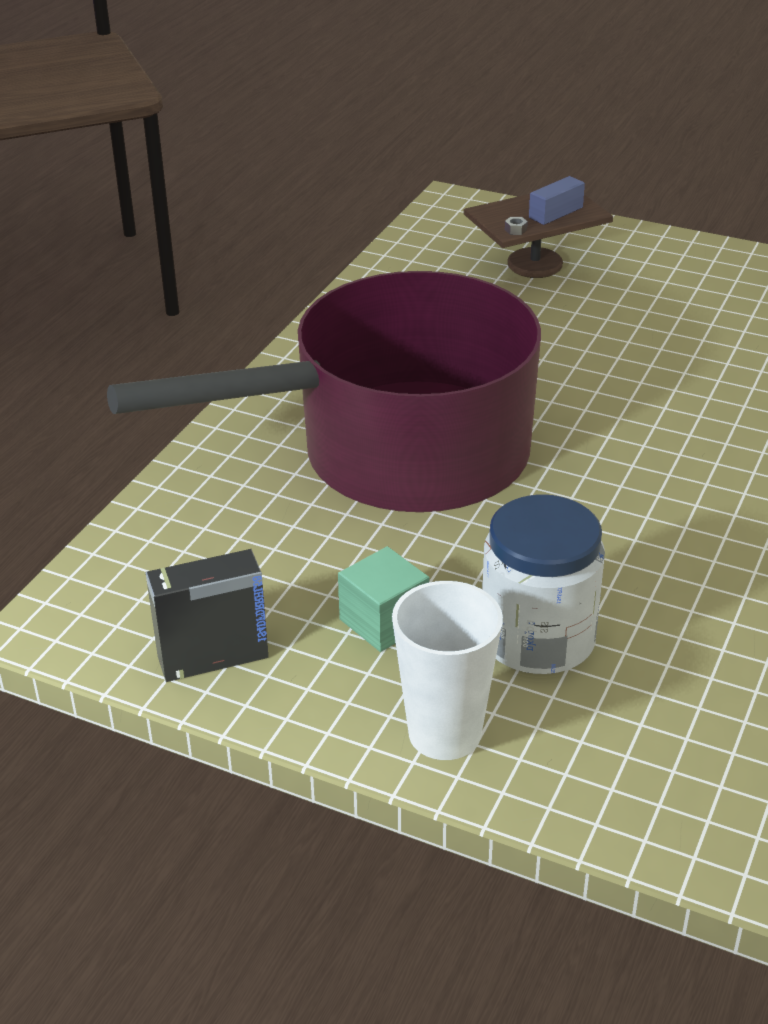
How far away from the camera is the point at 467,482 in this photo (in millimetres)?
1181

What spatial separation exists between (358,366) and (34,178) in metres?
2.471

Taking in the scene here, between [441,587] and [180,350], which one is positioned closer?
[441,587]

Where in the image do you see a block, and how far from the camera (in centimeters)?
(556,200), 145.3 centimeters

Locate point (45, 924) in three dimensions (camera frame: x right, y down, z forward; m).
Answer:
(-0.423, 0.516, 1.822)

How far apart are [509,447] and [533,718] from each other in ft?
0.879

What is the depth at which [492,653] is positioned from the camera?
0.925 metres

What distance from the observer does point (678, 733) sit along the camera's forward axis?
3.260 feet

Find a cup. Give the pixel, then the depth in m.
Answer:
[444, 677], 0.918 m

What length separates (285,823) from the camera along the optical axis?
1.946m

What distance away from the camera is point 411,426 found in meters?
1.137

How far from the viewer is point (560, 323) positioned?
1.427 metres

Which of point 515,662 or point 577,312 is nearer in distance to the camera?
point 515,662

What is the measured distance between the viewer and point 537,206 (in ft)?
4.768

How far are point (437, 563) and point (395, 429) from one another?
4.33 inches

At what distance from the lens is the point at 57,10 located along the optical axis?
448.9 centimetres

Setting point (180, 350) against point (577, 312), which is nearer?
point (577, 312)

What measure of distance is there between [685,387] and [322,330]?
341mm

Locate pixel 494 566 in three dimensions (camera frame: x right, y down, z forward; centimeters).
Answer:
(7.6, 3.7, 100.1)
